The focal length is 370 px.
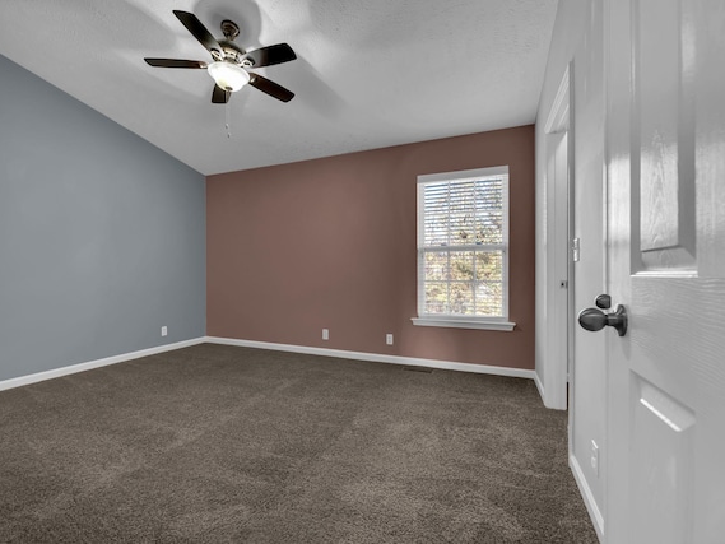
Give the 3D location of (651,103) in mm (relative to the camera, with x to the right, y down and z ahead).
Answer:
(472, -275, 614)

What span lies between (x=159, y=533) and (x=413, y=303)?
10.1ft

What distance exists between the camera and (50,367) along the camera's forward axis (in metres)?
3.59

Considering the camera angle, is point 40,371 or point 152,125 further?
point 152,125

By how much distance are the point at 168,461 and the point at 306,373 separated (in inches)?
71.2

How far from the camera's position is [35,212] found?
138 inches

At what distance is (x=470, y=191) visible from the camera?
3839 millimetres

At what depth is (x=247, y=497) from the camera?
66.8 inches

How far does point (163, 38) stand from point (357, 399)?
3.29 meters

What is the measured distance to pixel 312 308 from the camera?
4662 mm

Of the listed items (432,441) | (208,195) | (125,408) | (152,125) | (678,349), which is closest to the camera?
(678,349)

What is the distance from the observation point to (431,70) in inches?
113

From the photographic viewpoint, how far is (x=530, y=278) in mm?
3613

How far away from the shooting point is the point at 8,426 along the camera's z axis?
2.46 meters

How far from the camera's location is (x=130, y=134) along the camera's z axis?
14.3ft

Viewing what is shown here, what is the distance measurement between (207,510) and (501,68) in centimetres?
334

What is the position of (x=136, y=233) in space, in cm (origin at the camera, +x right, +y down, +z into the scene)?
(-279, -47, 443)

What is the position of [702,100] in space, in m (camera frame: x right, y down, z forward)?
(0.42, -0.21, 0.47)

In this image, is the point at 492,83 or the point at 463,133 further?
the point at 463,133

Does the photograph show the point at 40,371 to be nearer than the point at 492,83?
No

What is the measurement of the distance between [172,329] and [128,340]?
0.61 m

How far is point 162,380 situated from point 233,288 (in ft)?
6.11

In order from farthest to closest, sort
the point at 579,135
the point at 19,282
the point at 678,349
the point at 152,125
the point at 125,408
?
the point at 152,125 > the point at 19,282 > the point at 125,408 > the point at 579,135 > the point at 678,349
